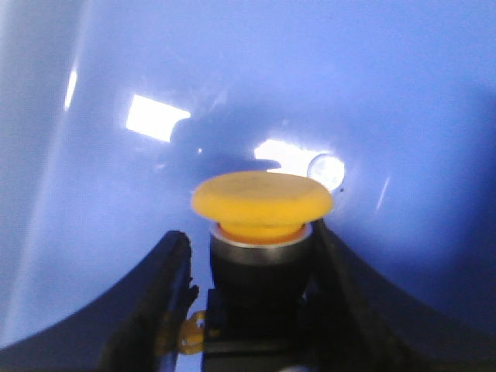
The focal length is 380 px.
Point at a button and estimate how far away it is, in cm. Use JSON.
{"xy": [263, 203], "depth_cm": 10.3}
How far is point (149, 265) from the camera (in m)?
0.099
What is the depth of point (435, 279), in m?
0.164
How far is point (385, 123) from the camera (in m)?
0.160
